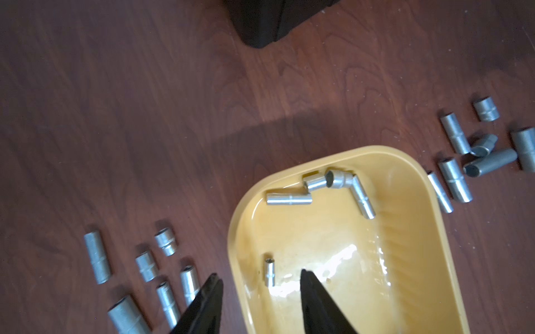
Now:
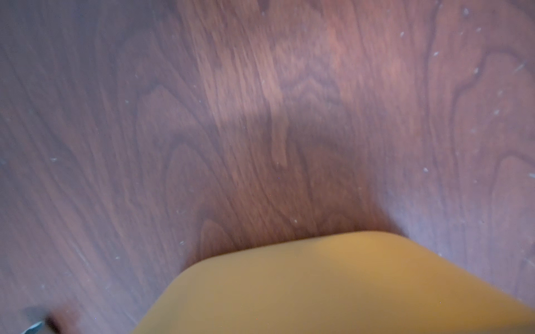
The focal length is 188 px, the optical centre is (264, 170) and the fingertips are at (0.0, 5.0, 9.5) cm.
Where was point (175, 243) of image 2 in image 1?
[242, 176]
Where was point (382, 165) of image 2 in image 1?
[334, 135]
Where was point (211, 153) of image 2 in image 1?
[260, 133]
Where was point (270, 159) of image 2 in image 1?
[286, 134]
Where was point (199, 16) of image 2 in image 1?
[255, 77]
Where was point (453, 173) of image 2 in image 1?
[364, 137]
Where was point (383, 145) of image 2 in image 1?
[333, 126]
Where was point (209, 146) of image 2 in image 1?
[260, 130]
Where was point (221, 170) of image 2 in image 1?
[265, 140]
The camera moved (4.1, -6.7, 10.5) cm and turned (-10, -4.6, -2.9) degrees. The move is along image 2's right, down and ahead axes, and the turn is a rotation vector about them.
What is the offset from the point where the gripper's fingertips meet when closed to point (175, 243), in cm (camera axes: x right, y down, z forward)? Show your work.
Match in image 1: (242, 176)
Lens distortion: small
Without the rotation = (242, 176) rotated by (10, 4.6, 2.9) degrees = (258, 142)
Parallax in y = 142 - 243 = -101 px
Pixels from centre = 142 - 170 = -28 px
Depth = (focal length * move down - pixels from centre * move ahead) / parallax = (188 * (-6.7) - (-28) * 10.5) / (-101) = (-1259.6 - (-294)) / (-101) = -965.6 / (-101) = 9.6 cm
Right of the camera ~ -4.5 cm
Down from the camera ~ 3.5 cm
Offset = (right, down, depth) - fingertips = (-4.5, 3.5, 9.6) - (0.0, 5.0, 9.5) = (-4.5, -1.5, 0.1) cm
Between the fingers? maybe
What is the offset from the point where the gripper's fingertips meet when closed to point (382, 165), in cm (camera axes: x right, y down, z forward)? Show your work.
Match in image 1: (334, 135)
Lens distortion: small
Without the rotation = (334, 135) rotated by (10, 4.6, 2.9) degrees = (358, 102)
Parallax in y = 102 - 165 = -63 px
Pixels from centre = 102 - 170 = -68 px
Depth = (focal length * move down - pixels from centre * move ahead) / parallax = (188 * (-6.7) - (-68) * 10.5) / (-63) = (-1259.6 - (-714)) / (-63) = -545.6 / (-63) = 8.7 cm
Right of the camera = (x - centre x) * depth / focal length = (382 - 264) * 8.7 / 188 = 5.5 cm
Down from the camera = (y - centre y) * depth / focal length = (165 - 170) * 8.7 / 188 = -0.2 cm
Offset = (right, down, depth) - fingertips = (5.5, -0.2, 8.7) - (0.0, 5.0, 9.5) = (5.5, -5.2, -0.8) cm
Between the fingers? no
